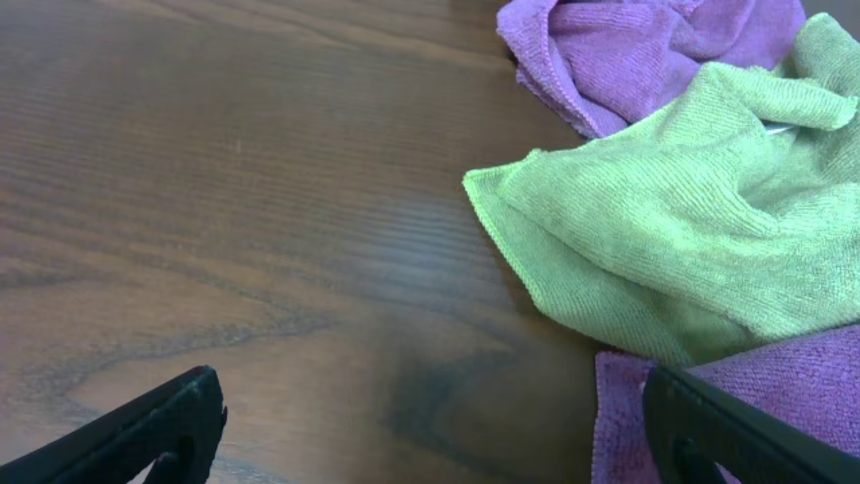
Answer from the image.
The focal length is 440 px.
The gripper must shift which way to line up with the mauve cloth at (796,377), left or right? -> right
Would a 0.02 metres advance of the TCP along its approach vector fall short of the mauve cloth at (796,377)? -> yes
